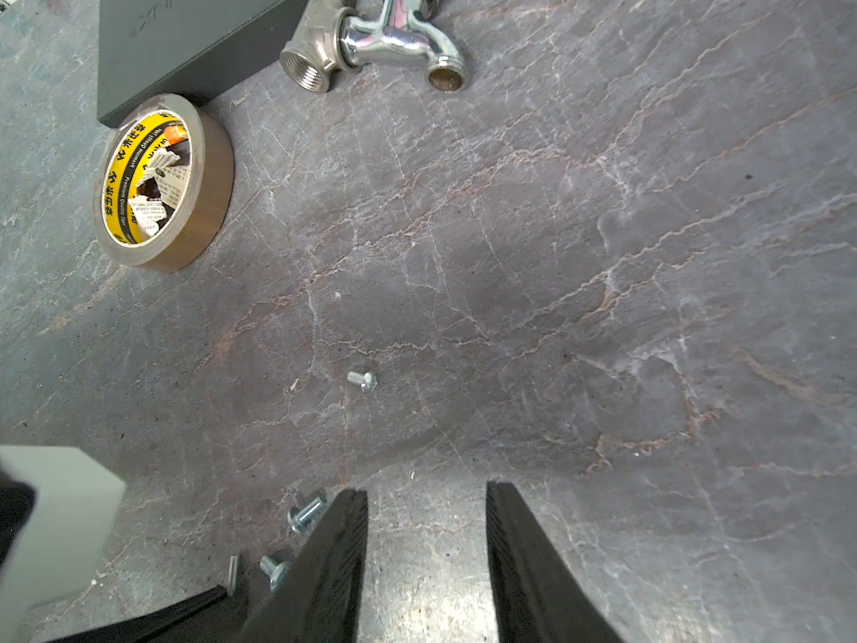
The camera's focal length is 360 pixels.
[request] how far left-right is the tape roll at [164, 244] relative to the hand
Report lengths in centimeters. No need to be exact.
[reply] left 15 centimeters
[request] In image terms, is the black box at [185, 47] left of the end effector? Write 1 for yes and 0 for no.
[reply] 1
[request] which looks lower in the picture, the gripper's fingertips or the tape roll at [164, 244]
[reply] the gripper's fingertips
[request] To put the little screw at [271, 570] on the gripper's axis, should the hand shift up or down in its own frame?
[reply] down
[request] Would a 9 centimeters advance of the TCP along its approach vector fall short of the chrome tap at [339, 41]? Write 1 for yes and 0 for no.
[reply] 1
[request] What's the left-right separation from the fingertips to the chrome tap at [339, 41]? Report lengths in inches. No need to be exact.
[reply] left 2 inches
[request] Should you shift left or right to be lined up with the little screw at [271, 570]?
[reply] left
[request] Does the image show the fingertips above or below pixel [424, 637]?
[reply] above
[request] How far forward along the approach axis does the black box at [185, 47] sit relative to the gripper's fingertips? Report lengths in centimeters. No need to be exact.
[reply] 20 centimeters
